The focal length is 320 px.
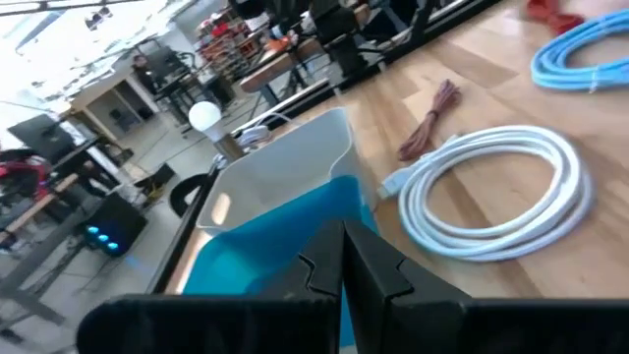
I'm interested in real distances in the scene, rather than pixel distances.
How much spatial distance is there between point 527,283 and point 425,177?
137 millimetres

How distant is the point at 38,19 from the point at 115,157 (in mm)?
1841

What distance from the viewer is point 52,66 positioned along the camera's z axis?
4008mm

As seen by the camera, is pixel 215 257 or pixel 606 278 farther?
pixel 215 257

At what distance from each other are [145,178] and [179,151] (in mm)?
861

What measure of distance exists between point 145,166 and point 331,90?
4486 mm

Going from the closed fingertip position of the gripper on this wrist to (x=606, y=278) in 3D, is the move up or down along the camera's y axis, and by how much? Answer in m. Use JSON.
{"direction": "down", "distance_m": 0.039}

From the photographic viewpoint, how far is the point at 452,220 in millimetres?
279

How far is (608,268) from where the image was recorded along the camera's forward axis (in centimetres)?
18.9

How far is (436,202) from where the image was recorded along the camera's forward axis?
30.5cm

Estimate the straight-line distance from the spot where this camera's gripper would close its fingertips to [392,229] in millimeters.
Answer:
211

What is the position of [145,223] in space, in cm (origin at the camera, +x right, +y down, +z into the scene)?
(-194.6, 49.7, 360.3)

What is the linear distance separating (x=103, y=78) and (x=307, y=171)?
505.4cm

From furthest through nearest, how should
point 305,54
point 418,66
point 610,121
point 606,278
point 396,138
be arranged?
point 305,54 > point 418,66 > point 396,138 > point 610,121 > point 606,278

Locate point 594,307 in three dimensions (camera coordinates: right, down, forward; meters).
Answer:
(0.030, 0.014, 0.035)

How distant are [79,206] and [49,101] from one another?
1.668 meters

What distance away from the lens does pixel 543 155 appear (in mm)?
271

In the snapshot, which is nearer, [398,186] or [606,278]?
[606,278]

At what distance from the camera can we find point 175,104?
4.940 metres

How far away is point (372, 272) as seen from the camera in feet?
0.227

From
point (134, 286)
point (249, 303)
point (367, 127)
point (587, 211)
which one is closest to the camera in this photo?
point (249, 303)

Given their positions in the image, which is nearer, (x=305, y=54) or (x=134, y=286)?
(x=305, y=54)

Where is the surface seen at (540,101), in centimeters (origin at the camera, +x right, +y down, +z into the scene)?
(23.7, -8.3, 33.6)

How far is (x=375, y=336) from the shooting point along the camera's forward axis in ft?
0.236

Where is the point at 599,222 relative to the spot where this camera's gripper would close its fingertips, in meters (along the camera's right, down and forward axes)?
(0.180, 0.010, 0.102)

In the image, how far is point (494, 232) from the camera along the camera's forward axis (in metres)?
0.236

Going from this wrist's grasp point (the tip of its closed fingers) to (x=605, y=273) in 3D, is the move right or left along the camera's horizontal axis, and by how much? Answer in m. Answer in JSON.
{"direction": "right", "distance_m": 0.162}
